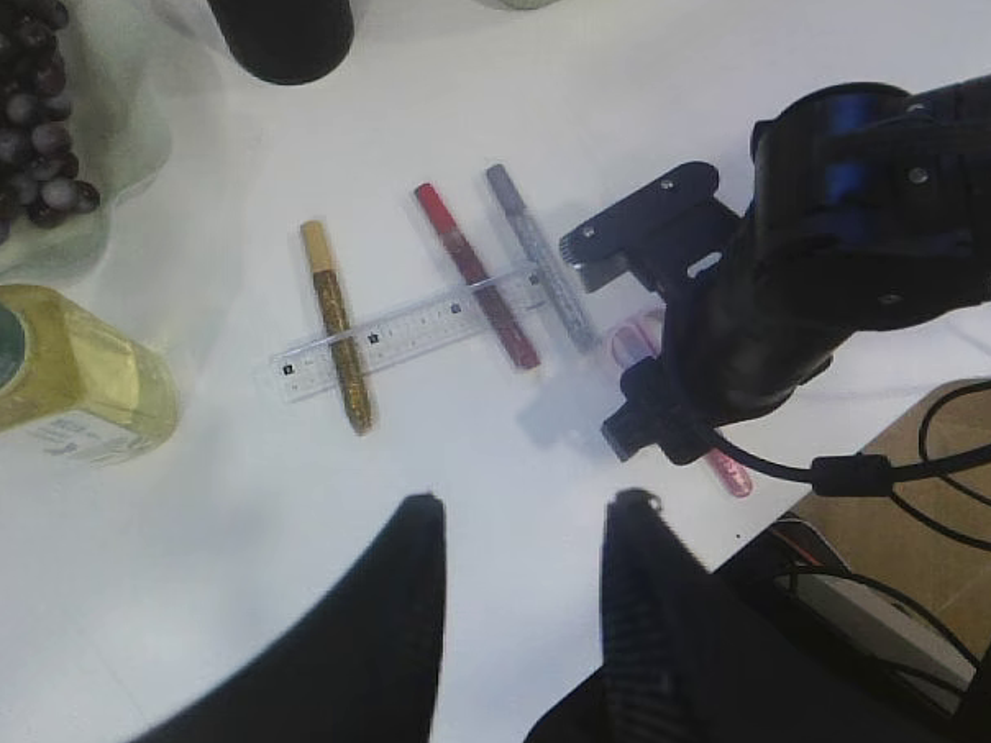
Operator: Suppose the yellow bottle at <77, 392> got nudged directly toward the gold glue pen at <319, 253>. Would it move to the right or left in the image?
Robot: Right.
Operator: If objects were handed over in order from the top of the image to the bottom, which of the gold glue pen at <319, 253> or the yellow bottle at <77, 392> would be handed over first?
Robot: The gold glue pen.
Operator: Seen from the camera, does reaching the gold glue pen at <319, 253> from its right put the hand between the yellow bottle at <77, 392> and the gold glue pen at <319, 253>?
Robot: No.
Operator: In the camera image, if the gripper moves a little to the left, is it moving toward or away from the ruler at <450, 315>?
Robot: Toward.
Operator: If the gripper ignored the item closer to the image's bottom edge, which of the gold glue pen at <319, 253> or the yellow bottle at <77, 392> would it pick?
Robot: The gold glue pen.
